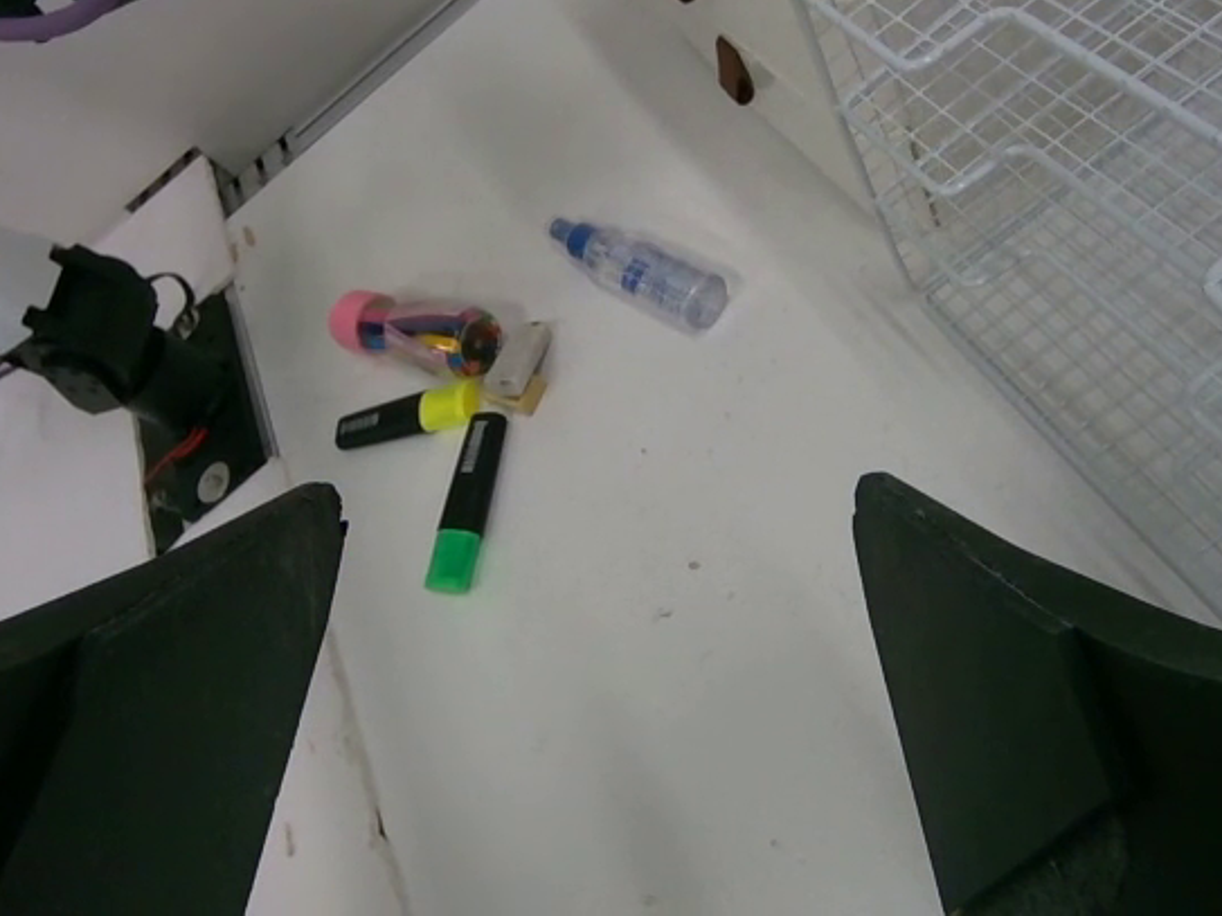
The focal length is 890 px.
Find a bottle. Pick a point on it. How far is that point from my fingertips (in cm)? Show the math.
Where the fingertips would meet: at (596, 497), depth: about 14.9 cm
Bottle: at (626, 264), depth: about 51.2 cm
Ahead = object depth - fingertip depth = 51.2 - 14.9 = 36.3 cm
Right of the fingertips: about 0.5 cm
Down from the fingertips: about -8.7 cm
Straight-line distance = sqrt(ahead^2 + right^2 + down^2) = sqrt(36.3^2 + 0.5^2 + (-8.7)^2) = 37.3 cm
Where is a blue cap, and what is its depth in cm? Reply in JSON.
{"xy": [570, 235], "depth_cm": 53.0}
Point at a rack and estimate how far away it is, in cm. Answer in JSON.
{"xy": [1110, 111], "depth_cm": 42.1}
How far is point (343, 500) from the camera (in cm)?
55.5
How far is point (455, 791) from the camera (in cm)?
43.4
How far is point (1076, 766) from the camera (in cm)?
7.6
